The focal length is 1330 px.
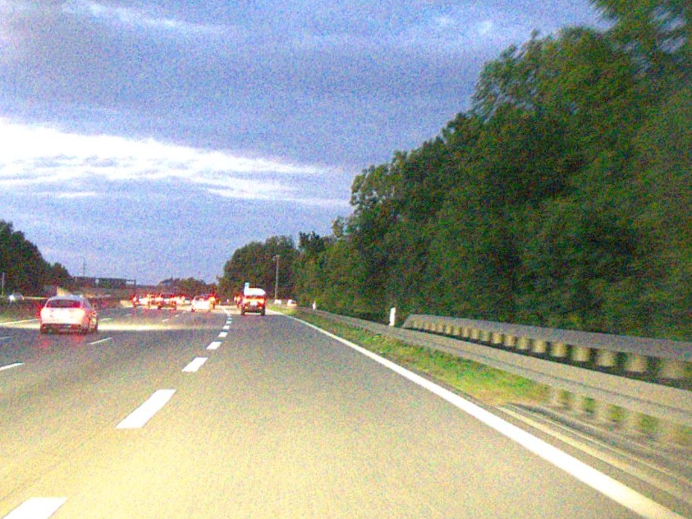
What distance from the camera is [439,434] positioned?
15.2 meters

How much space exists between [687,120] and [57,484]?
47.5 ft

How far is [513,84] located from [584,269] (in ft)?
52.9

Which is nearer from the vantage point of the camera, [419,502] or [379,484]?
[419,502]

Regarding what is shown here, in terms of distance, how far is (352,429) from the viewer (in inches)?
619

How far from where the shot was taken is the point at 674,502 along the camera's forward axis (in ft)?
33.8

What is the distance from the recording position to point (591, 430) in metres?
15.2

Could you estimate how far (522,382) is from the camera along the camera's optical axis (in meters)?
20.5

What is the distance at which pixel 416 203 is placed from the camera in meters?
57.4

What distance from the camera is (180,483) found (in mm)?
10987

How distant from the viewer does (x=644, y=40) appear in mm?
26769

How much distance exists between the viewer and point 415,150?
6240 cm

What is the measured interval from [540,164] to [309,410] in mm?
18703

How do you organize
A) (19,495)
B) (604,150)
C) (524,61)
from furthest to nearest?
(524,61) > (604,150) > (19,495)

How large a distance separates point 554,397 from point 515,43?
28398 millimetres

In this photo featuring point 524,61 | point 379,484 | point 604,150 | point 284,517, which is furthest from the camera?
point 524,61

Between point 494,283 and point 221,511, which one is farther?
point 494,283

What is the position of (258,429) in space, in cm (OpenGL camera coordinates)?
(-102, -189, -1547)

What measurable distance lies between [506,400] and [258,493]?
9.80m

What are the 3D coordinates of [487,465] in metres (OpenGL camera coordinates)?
(1.34, -1.86, -12.55)

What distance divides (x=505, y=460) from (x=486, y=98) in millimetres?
35592

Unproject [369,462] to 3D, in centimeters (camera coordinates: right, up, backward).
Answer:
(23, -185, -1264)

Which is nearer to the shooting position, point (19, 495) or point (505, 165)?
point (19, 495)
